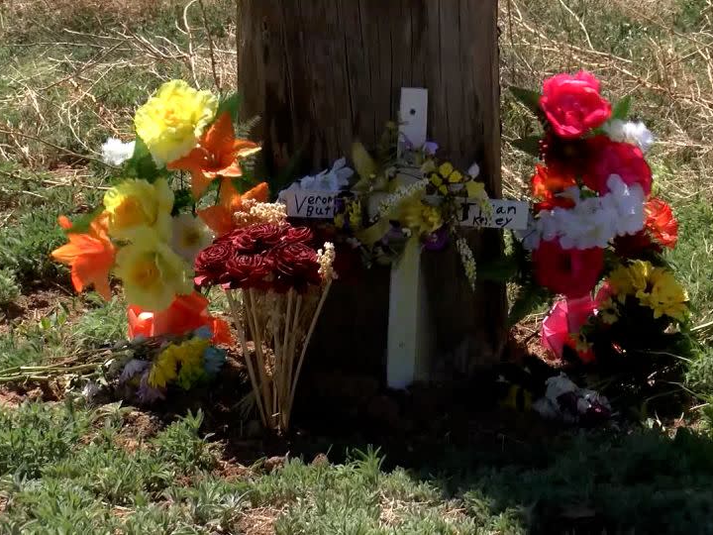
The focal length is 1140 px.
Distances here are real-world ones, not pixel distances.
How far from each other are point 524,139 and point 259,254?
1104 mm

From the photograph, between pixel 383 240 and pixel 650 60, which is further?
pixel 650 60

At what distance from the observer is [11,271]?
4.78 meters

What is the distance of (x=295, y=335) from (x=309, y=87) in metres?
0.77

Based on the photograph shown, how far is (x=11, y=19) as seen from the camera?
8159 millimetres

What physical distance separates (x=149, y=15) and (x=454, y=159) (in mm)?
5193

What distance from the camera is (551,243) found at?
12.3ft

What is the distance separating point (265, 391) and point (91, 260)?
692 millimetres

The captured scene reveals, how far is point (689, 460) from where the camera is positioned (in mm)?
3205

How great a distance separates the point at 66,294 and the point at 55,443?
1.50 metres

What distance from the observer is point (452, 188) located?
3516 millimetres

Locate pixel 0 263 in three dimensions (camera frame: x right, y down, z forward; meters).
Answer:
(-1.50, -0.02, 4.85)

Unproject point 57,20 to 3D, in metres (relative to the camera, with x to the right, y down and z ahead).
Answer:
(-2.12, -1.76, 8.17)

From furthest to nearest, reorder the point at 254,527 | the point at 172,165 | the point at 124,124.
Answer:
the point at 124,124, the point at 172,165, the point at 254,527

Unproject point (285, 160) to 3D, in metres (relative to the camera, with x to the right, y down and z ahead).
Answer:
(-0.23, -0.35, 3.71)

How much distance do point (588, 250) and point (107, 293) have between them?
156 cm

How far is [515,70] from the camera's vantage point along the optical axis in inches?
254

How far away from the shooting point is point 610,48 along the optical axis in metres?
7.46

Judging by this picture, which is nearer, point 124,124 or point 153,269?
point 153,269

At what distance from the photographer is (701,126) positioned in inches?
250

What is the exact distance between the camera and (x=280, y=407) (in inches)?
139

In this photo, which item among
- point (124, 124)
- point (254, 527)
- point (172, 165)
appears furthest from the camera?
point (124, 124)

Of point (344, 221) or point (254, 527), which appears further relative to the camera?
point (344, 221)
